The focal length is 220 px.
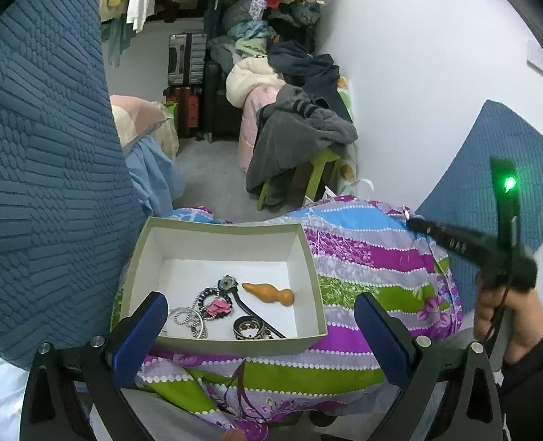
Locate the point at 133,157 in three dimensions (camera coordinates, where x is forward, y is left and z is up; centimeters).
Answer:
(40.4, 29.5, 13.9)

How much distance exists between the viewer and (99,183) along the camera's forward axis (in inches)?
9.41

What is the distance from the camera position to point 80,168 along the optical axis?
19.4 cm

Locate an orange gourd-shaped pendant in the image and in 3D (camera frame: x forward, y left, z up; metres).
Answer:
[269,293], at (0.359, 0.003, -0.121)

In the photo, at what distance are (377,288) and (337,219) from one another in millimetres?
204

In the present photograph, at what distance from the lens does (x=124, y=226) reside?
1.031 ft

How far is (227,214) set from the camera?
1.109 metres

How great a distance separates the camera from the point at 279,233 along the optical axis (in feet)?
1.168

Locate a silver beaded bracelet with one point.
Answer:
(185,316)

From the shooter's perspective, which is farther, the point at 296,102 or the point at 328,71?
the point at 328,71

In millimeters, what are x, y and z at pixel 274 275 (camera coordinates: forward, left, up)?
(403, -5, -101)

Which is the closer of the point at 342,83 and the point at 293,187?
the point at 342,83

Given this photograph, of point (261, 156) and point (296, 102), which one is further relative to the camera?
point (261, 156)

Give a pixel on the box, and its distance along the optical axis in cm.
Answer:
[225, 341], 21.1 cm

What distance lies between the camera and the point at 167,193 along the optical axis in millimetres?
579

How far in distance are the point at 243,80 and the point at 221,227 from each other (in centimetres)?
111.9

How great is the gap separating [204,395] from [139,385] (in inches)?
3.34

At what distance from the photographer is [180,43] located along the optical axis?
1053mm

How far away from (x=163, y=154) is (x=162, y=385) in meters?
0.536

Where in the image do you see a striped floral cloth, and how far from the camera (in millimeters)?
(374, 259), 484 millimeters

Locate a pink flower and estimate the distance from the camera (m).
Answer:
(216, 305), 0.332 m

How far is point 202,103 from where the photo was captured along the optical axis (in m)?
1.423

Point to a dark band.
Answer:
(249, 327)
